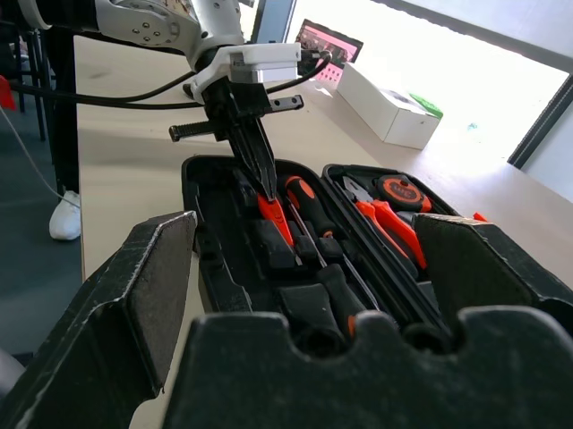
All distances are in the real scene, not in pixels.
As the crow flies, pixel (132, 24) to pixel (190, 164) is 133 mm.
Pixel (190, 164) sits 302 mm from the camera.
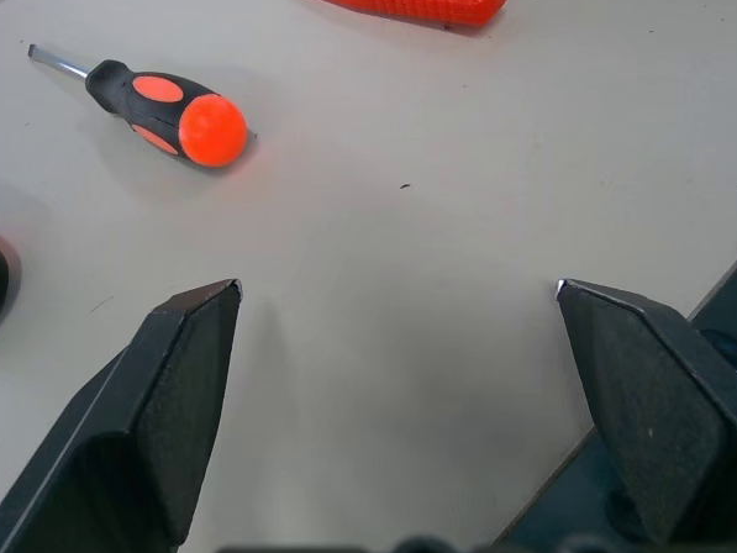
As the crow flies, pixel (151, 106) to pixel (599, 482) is 158 mm.
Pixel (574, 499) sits 92 mm from the camera.
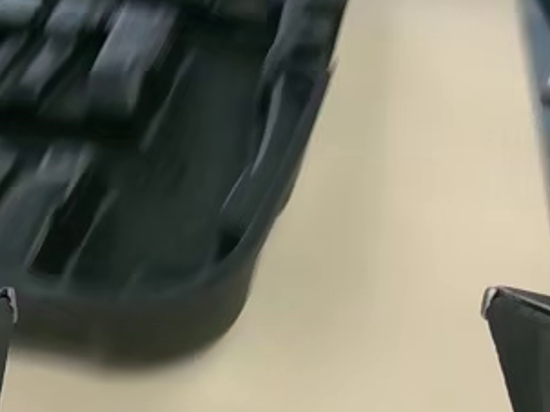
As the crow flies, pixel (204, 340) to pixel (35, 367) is 41 mm.
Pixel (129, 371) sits 165 mm from the camera.
